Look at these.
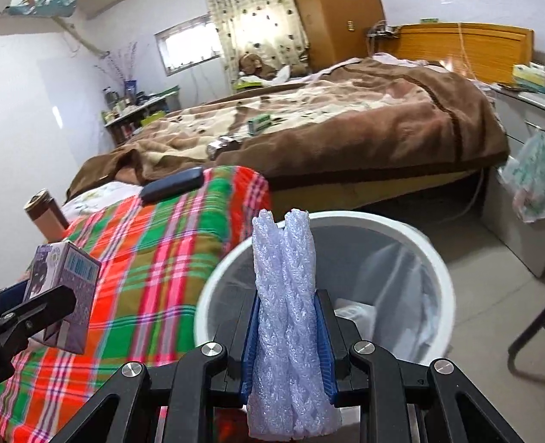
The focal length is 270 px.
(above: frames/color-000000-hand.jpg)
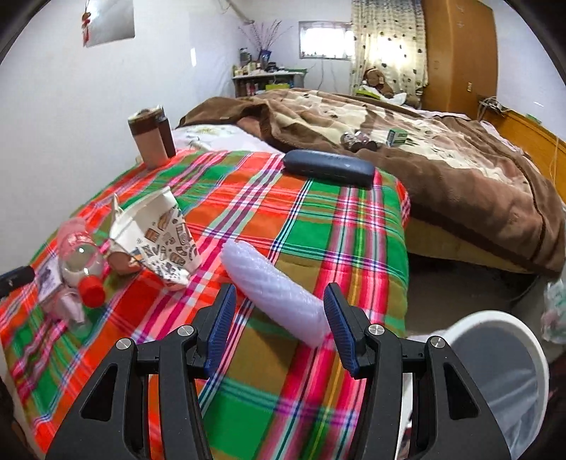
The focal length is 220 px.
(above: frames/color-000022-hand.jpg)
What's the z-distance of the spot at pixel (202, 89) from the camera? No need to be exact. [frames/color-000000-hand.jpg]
Roughly 255 centimeters from the viewpoint.
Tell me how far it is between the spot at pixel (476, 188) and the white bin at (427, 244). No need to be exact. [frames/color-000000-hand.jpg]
They're about 84 centimeters apart.
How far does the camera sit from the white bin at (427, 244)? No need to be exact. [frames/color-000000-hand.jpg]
It's 23 centimeters away.
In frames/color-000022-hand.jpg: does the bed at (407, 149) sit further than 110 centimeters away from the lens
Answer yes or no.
no
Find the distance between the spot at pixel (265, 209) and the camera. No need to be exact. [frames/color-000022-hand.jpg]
Approximately 27 centimeters.
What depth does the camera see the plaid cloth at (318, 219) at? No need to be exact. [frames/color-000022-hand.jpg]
The depth is 25 centimeters.
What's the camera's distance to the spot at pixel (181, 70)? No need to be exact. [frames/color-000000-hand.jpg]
Roughly 241 centimeters from the viewpoint.
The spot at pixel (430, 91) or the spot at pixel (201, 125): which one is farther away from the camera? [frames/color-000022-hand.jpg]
The spot at pixel (430, 91) sits farther back.
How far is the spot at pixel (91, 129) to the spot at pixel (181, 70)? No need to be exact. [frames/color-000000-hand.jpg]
The distance is about 114 centimeters.
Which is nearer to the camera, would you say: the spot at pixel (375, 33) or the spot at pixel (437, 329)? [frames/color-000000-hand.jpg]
The spot at pixel (437, 329), by the look of it.
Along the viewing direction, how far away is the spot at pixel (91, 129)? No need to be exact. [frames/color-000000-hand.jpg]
About 194 centimeters from the camera.
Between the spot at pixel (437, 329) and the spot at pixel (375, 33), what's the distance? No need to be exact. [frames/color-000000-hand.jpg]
Looks like 214 centimeters.
